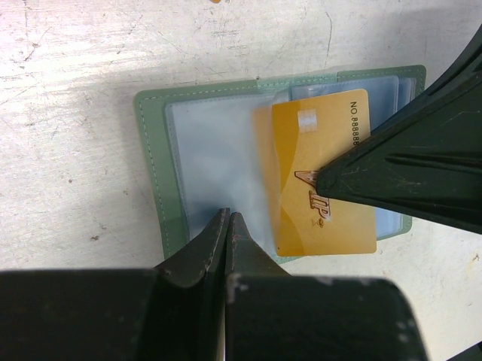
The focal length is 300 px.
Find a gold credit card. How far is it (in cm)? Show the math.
Position in the image: (312, 131)
Edge pixels: (309, 98), (320, 254)
Size in the image = √((320 − 309)² + (254 − 98)²) = 156 px
Physical size ≈ 7.9 cm
Depth = focal length × physical size ÷ size in the image = 300 × 7.9 ÷ 156 = 15.2 cm
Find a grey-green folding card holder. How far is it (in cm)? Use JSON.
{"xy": [151, 103], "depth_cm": 13.0}
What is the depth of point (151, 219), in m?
0.143
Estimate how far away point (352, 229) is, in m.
0.149
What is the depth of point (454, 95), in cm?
10.9
